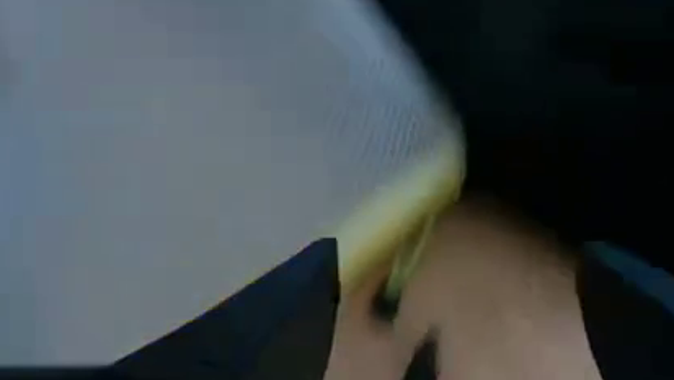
[request] Find the depth of the surface at x=570, y=326.
[reply] 0.255 meters
[request] In three-dimensional space, how far apart are the surface at x=656, y=335 and the surface at x=260, y=263?
[reply] 0.179 meters
[request] From the camera's point of view, is the surface at x=656, y=335 or the surface at x=572, y=28 farther away?
[reply] The surface at x=572, y=28
[request] Tell me the distance from the viewpoint to the surface at x=443, y=260.
[reply] 0.257 meters
[request] What's the distance from my viewpoint to the surface at x=572, y=265?
[reply] 0.274 meters
